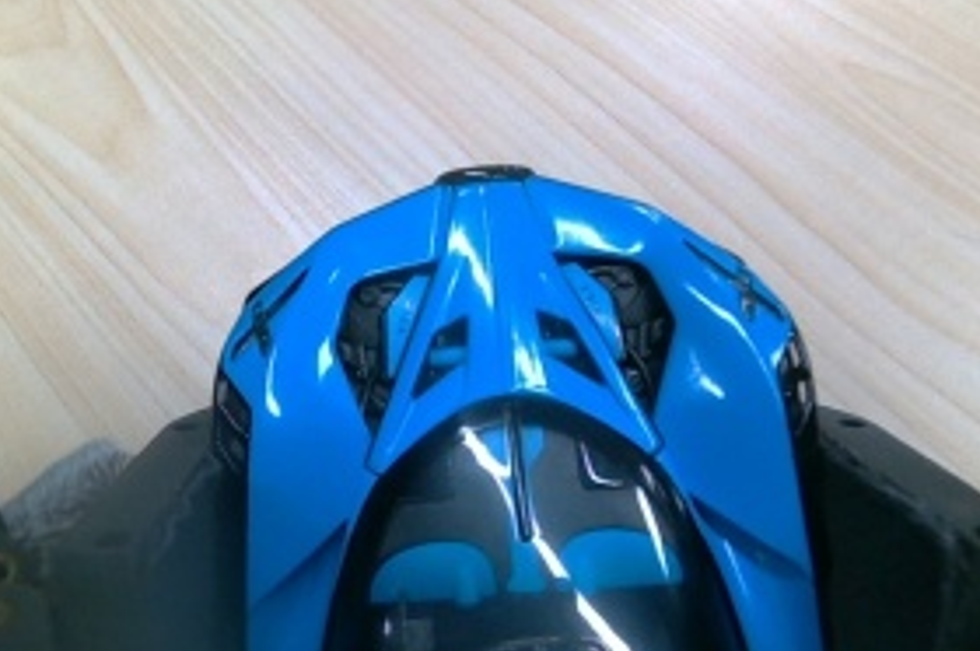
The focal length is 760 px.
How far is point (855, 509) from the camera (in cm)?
7.6
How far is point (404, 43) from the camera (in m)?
0.235
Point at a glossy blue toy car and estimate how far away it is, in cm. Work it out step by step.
Position in the image: (516, 390)
Endpoints: (248, 520), (800, 483)
Span in the image = sqrt((800 - 248)^2 + (520 - 483)^2) = 553 px
Real span ≈ 5.2 cm
Distance from the camera = focal length * real span / span in the image = 760 * 5.2 / 553 = 7.1 cm
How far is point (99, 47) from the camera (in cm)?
24.3
